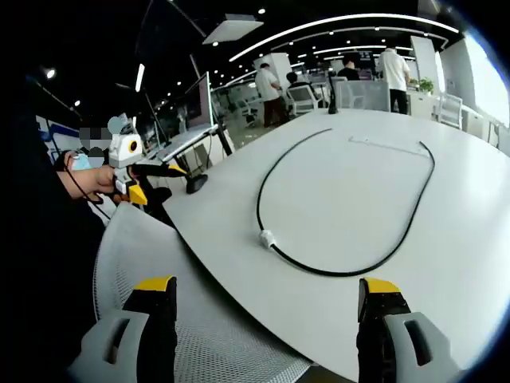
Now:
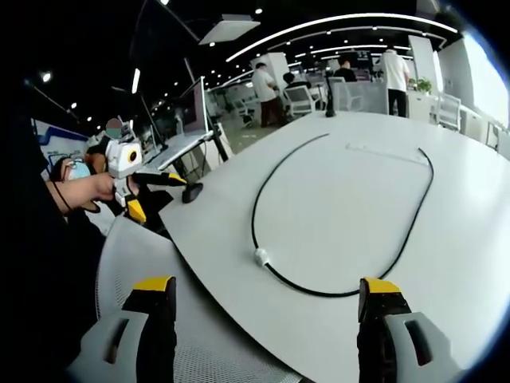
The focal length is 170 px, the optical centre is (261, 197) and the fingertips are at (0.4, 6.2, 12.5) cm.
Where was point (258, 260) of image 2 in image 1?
[264, 242]
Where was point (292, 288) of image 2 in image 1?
[298, 268]
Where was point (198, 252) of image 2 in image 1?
[201, 238]
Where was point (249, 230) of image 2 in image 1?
[254, 216]
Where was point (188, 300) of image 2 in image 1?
[191, 285]
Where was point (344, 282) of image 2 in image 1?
[349, 262]
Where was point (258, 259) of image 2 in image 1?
[264, 241]
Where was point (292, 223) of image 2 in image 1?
[296, 207]
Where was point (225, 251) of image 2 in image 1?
[229, 236]
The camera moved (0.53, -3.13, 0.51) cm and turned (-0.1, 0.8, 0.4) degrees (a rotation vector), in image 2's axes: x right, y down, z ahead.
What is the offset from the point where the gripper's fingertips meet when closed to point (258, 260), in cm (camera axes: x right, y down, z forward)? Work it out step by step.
Match in image 1: (264, 242)
Lens distortion: too large to triangulate
Depth ~ 27.3 cm
Right of the camera ~ -0.5 cm
Down from the camera ~ 10.6 cm
From the fingertips = (right, down, depth) - fingertips = (-0.5, 10.6, 27.3) - (0.4, 6.2, 12.5) = (-0.9, 4.4, 14.8) cm
Between the fingers? no
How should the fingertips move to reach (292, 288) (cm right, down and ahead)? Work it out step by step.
Match in image 1: (298, 268)
Lens distortion: too large to triangulate
Depth ~ 22.5 cm
Right of the camera ~ 4.6 cm
Down from the camera ~ 13.5 cm
From the fingertips = (right, down, depth) - fingertips = (4.6, 13.5, 22.5) - (0.4, 6.2, 12.5) = (4.2, 7.3, 10.0) cm
Between the fingers? no
